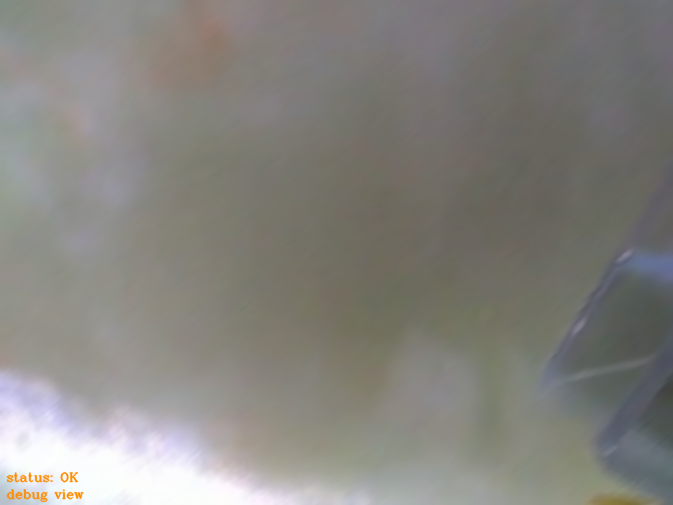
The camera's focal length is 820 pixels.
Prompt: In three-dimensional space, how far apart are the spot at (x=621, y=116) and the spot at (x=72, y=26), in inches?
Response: 2.9 inches

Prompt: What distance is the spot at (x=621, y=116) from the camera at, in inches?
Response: 4.0 inches

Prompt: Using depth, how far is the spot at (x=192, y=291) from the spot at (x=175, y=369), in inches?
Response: 0.5 inches

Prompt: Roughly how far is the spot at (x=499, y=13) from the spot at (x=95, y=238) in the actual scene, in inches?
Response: 2.5 inches

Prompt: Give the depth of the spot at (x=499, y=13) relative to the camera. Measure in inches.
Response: 4.0 inches

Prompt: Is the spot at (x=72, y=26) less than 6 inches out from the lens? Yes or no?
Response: Yes

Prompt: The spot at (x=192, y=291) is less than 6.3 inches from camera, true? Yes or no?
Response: Yes

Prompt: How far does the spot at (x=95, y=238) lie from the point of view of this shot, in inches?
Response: 4.6 inches

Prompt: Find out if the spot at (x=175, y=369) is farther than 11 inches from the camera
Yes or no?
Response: No

